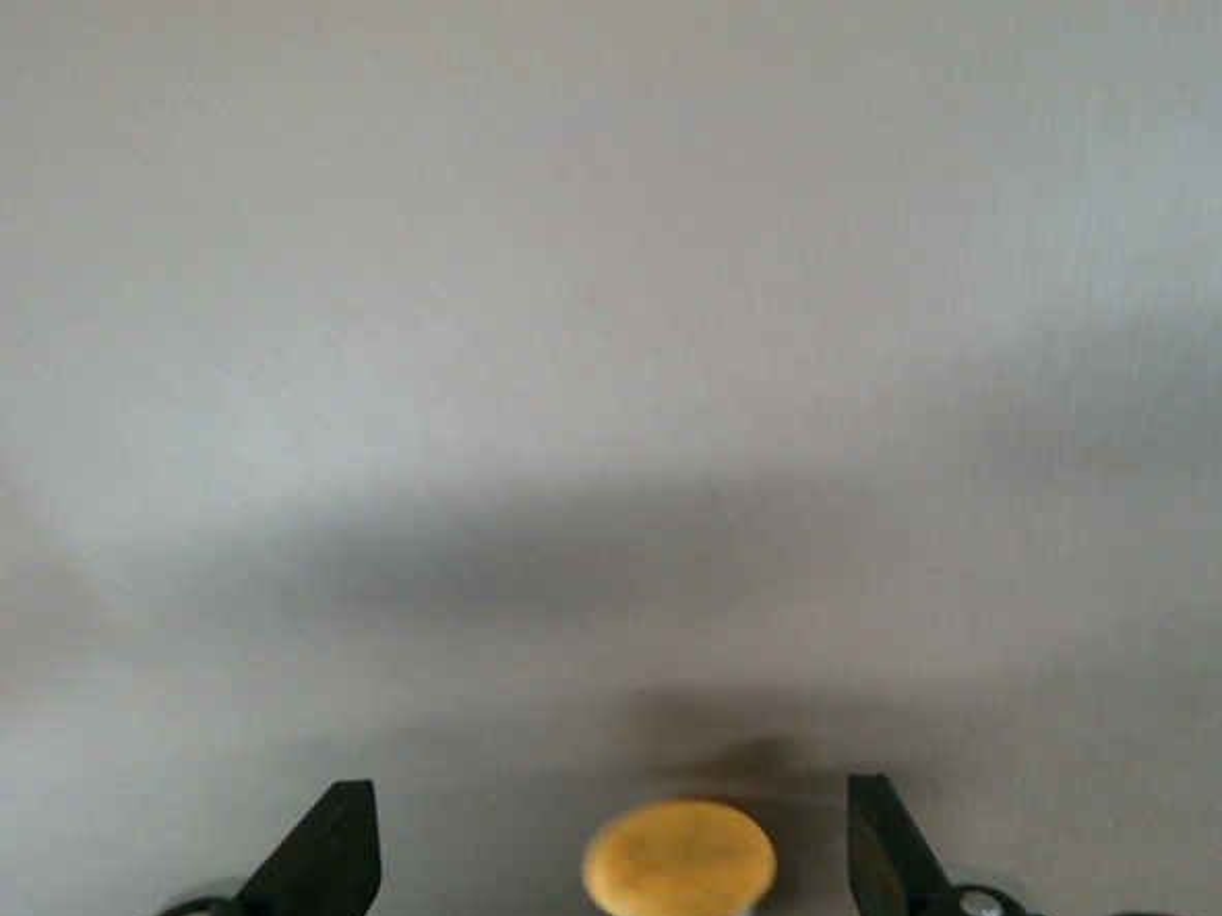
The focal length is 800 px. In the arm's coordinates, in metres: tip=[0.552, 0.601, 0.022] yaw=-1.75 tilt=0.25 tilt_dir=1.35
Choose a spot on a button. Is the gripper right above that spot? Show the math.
Button: pixel (679, 869)
Where the gripper would land: (645, 744)
Offset right in the image ≈ 0.013 m
Offset up in the image ≈ -0.019 m
Image right, in the arm's axes = (cos(yaw), sin(yaw)) = (cos(-1.75), sin(-1.75)) = (-0.178, -0.984)
Image up, in the arm's axes = (-sin(yaw), cos(yaw)) = (0.984, -0.178)
Move = offset right × image right + offset up × image up = 0.013 × (-0.178, -0.984) + (-0.019) × (0.984, -0.178) = (-0.021, -0.009) m
Target = tip + move = (0.552, 0.601) + (-0.021, -0.009) = (0.531, 0.592) m
Distance to move = √((-0.021)² + (-0.009)²) = 0.023 m
Lined up (within 0.02 m)? 0.023 ≥ 0.02, so no
